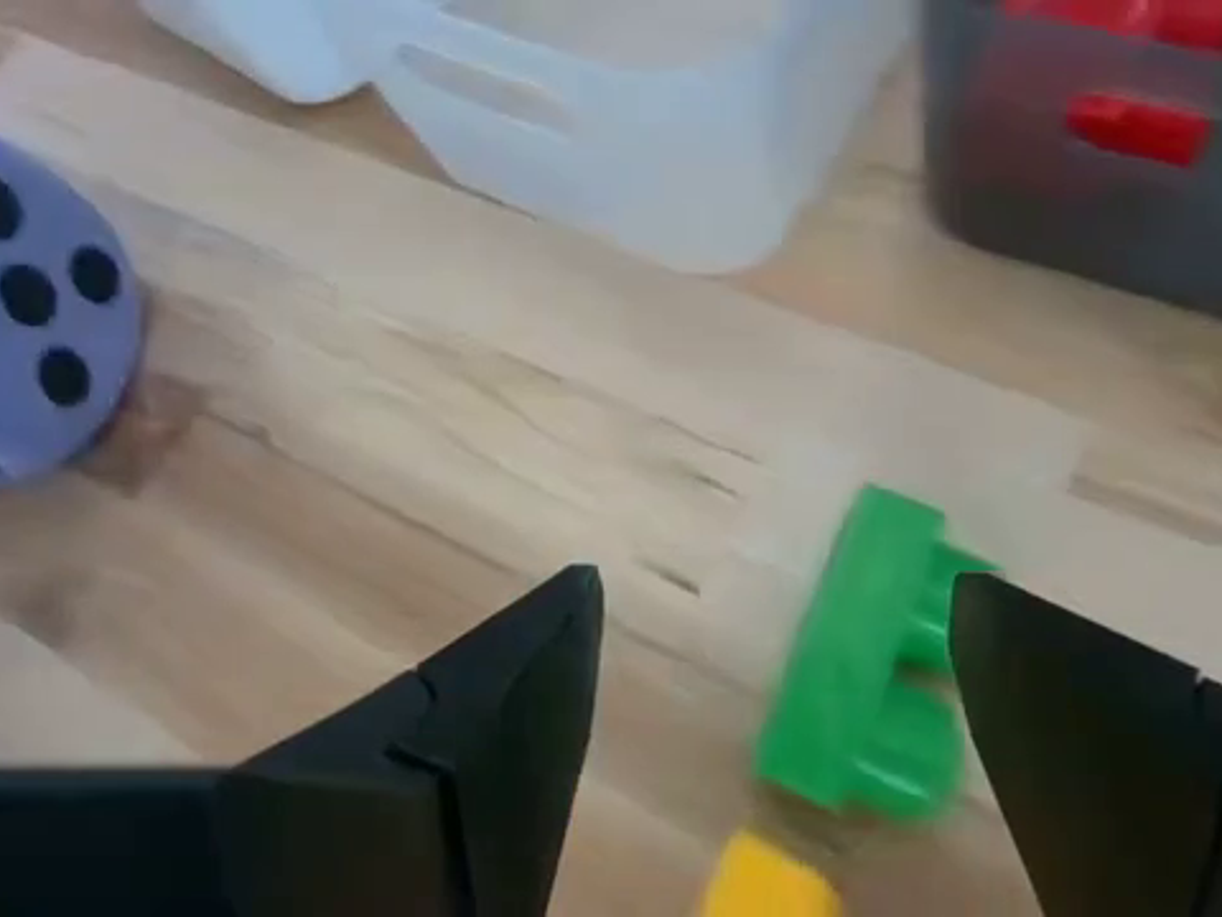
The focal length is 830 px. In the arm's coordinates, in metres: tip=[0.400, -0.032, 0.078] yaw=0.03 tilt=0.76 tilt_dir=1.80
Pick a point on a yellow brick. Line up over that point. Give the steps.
Yellow brick: pixel (762, 877)
Going straight down, the gripper lands at: (807, 666)
Error right in the picture ≈ -0.010 m
Error up in the picture ≈ -0.038 m
Picture right, in the arm's axes = (cos(yaw), sin(yaw)) = (cos(0.03), sin(0.03)) = (1.000, 0.030)
Picture up, in the arm's axes = (-sin(yaw), cos(yaw)) = (-0.030, 1.000)
Move = error right * picture right + error up * picture up = -0.010 * (1.000, 0.030) + (-0.038) * (-0.030, 1.000) = (-0.009, -0.038) m
Target = tip + move = (0.400, -0.032) + (-0.009, -0.038) = (0.391, -0.070) m
Length of the move = sqrt((-0.009)^2 + (-0.038)^2) = 0.039 m
Lined up to begin with (within 0.02 m)? 0.039 >= 0.02, so no
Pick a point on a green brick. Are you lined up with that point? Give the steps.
Green brick: pixel (866, 648)
Going straight down, the gripper lands at: (807, 666)
Error right in the picture ≈ 0.011 m
Error up in the picture ≈ 0.004 m
Picture right, in the arm's axes = (cos(yaw), sin(yaw)) = (cos(0.03), sin(0.03)) = (1.000, 0.030)
Picture up, in the arm's axes = (-sin(yaw), cos(yaw)) = (-0.030, 1.000)
Move = error right * picture right + error up * picture up = 0.011 * (1.000, 0.030) + 0.004 * (-0.030, 1.000) = (0.011, 0.004) m
Target = tip + move = (0.400, -0.032) + (0.011, 0.004) = (0.411, -0.028) m
Length of the move = sqrt(0.011^2 + 0.004^2) = 0.012 m
Lined up (within 0.02 m)? 0.012 < 0.02, so yes
